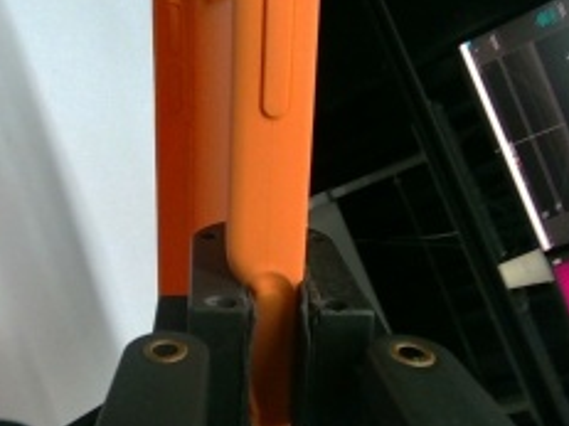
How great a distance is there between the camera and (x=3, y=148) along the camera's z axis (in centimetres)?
17.8

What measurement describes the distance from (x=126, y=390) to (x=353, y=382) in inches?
1.28

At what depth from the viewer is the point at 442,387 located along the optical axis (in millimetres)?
65

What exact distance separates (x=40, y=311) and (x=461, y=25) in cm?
130.3

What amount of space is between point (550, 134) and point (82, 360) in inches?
53.45

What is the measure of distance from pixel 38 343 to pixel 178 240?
0.07 metres

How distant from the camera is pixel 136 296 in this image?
0.719 feet

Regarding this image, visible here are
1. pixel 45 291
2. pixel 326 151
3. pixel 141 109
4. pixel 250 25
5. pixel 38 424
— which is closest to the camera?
pixel 250 25

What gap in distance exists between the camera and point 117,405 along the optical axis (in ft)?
0.18

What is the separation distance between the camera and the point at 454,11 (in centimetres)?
128.9

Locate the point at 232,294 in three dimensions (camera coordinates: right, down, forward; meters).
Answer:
(-0.007, 0.012, 0.075)

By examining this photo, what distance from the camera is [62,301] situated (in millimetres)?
179

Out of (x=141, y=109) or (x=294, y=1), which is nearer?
(x=294, y=1)

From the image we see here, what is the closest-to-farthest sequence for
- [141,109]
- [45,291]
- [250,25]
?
[250,25]
[45,291]
[141,109]

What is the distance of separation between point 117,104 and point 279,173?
0.21 meters

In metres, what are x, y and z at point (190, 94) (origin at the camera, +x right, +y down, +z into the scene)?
(-0.021, -0.026, 0.118)

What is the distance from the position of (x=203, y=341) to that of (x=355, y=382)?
0.86 inches

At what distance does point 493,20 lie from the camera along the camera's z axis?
1.27 m

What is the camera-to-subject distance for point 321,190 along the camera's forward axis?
5.513 feet

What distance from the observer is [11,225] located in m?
0.17

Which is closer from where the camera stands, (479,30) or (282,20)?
(282,20)

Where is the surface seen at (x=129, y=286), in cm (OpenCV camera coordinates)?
(-6.5, 3.1, 21.7)
